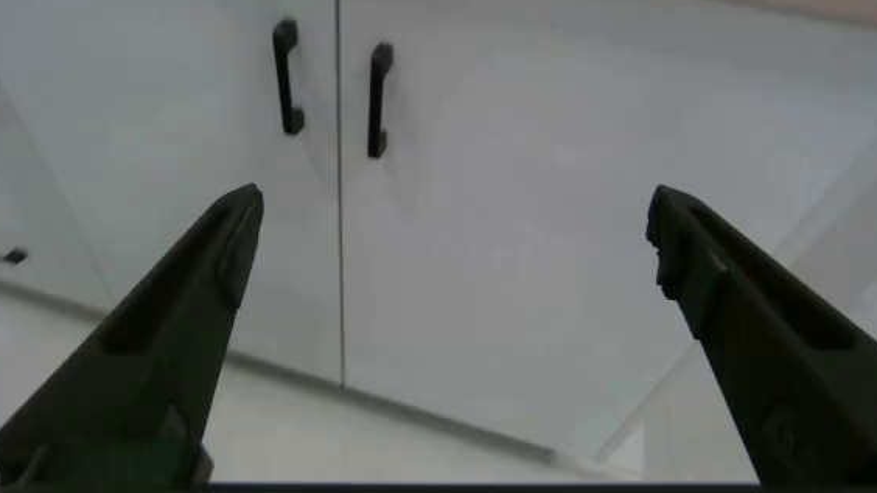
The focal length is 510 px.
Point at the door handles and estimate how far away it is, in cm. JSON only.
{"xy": [286, 76], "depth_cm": 40.9}
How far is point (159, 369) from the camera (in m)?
0.078
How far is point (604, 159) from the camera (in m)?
0.397
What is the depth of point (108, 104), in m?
0.529
